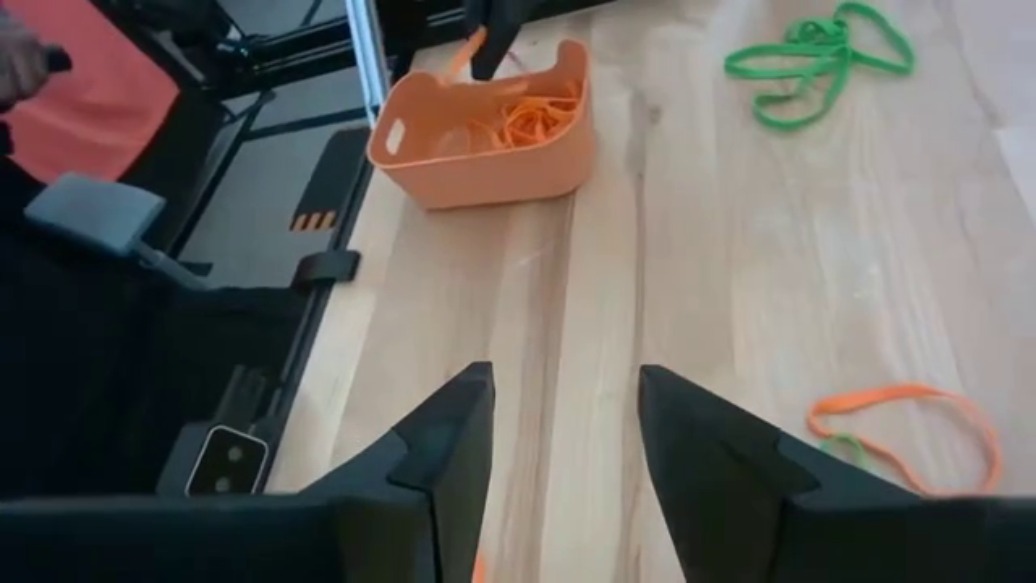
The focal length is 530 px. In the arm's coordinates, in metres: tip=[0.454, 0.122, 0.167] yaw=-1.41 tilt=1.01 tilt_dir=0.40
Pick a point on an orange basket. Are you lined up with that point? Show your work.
Orange basket: pixel (488, 175)
Where the gripper would land if it went straight down: (677, 531)
Error right in the picture: about -0.078 m
Error up in the picture: about 0.212 m
Picture right, in the arm's axes = (cos(yaw), sin(yaw)) = (cos(-1.41), sin(-1.41)) = (0.160, -0.987)
Picture up, in the arm's axes = (-sin(yaw), cos(yaw)) = (0.987, 0.160)
Move = error right * picture right + error up * picture up = -0.078 * (0.160, -0.987) + 0.212 * (0.987, 0.160) = (0.197, 0.111) m
Target = tip + move = (0.454, 0.122) + (0.197, 0.111) = (0.651, 0.233) m
Length of the move = sqrt(0.197^2 + 0.111^2) = 0.226 m
Lined up (within 0.02 m)? 0.226 >= 0.02, so no
